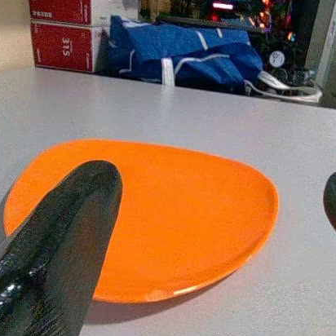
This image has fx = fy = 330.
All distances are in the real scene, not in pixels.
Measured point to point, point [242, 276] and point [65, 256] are 17.6 centimeters apart.
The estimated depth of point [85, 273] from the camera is 7.7 centimeters.
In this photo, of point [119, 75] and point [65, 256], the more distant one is point [119, 75].
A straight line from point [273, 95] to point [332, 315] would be 62.5 centimeters long.
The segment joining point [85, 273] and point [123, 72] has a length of 77.2 centimeters.
